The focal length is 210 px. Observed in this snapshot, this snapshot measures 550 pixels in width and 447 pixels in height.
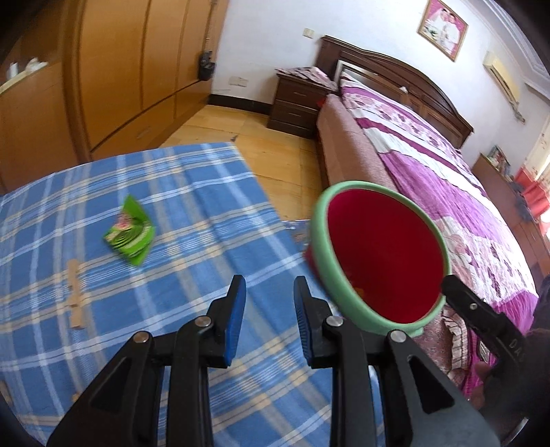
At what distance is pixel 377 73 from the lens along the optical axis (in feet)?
4.605

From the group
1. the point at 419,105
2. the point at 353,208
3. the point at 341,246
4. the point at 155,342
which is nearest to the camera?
the point at 155,342

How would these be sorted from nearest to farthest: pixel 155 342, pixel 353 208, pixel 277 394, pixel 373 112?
pixel 155 342, pixel 277 394, pixel 353 208, pixel 373 112

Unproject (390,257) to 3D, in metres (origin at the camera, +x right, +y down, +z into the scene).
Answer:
(0.237, 0.060, 0.376)

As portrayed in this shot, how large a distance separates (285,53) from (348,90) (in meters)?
0.684

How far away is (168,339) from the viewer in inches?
2.76

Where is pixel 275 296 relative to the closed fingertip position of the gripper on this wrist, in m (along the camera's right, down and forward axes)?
(0.003, 0.033, 0.068)

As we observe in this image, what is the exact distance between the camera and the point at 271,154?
1.433m

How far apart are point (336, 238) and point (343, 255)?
6.6cm

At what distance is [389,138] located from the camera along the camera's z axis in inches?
35.32

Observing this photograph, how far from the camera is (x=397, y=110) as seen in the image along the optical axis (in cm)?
141.7

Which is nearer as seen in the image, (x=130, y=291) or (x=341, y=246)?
(x=130, y=291)

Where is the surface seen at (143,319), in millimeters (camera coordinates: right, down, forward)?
(-115, 81, 150)

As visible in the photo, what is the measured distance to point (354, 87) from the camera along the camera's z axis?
1.378m

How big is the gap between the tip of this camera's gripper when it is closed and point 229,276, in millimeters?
84

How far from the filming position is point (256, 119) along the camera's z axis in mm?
1792

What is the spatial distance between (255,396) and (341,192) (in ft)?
0.922

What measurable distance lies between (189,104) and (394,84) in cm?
188.5

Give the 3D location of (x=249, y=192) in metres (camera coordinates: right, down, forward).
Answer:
(-0.031, -0.048, 0.288)

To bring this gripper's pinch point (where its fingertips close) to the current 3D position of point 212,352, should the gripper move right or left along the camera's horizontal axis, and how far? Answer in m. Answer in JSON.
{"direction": "left", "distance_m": 0.021}

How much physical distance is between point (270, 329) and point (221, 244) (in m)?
0.103

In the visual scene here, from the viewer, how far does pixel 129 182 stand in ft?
0.805

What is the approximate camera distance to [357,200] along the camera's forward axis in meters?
0.336

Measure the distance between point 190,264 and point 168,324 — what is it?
0.065m

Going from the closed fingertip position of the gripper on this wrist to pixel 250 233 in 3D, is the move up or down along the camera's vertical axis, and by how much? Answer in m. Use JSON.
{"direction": "up", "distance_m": 0.028}

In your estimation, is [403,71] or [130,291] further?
[403,71]

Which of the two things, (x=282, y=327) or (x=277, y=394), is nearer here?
(x=277, y=394)
